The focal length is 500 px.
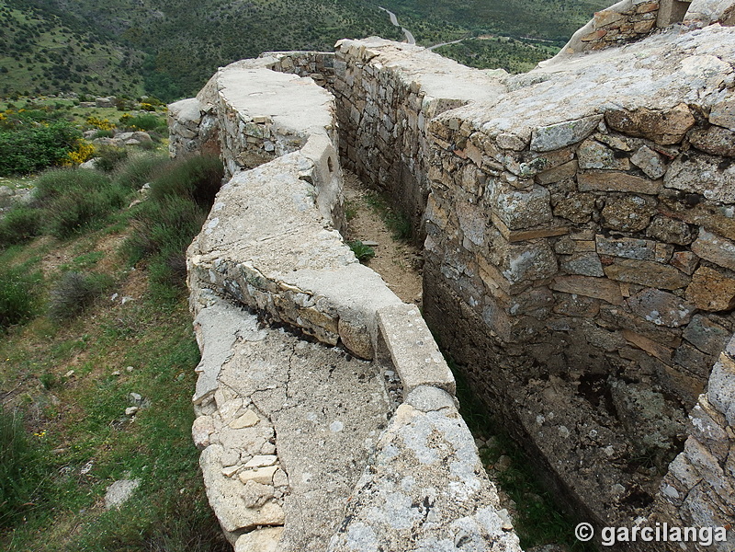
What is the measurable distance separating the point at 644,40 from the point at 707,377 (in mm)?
2897

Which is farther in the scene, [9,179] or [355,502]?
[9,179]

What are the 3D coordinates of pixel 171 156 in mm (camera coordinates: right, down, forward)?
(-3609, -2189, 9211)

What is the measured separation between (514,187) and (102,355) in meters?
3.98

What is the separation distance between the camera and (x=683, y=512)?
7.85 feet

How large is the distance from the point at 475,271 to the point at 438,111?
232 cm

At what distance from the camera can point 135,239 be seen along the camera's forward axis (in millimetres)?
6254

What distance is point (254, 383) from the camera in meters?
2.89

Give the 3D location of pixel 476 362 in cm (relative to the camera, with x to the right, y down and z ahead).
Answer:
(88, 70, 404)

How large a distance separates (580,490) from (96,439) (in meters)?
3.42

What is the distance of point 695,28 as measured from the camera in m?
3.69

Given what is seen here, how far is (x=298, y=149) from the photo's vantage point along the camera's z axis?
534 cm

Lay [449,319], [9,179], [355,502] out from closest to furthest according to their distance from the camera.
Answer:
[355,502] → [449,319] → [9,179]

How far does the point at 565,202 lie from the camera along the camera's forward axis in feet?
10.2

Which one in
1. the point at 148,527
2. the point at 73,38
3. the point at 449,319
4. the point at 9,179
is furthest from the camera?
the point at 73,38

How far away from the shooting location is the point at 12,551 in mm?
2926

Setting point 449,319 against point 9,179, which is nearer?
point 449,319

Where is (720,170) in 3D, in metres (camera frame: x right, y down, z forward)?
(1.79, -0.53, 2.54)

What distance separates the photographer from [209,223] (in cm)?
405

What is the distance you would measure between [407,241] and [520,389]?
316 centimetres

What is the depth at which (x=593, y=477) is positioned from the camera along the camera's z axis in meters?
3.18

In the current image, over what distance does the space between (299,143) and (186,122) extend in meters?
4.00

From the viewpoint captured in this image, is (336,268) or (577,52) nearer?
(336,268)
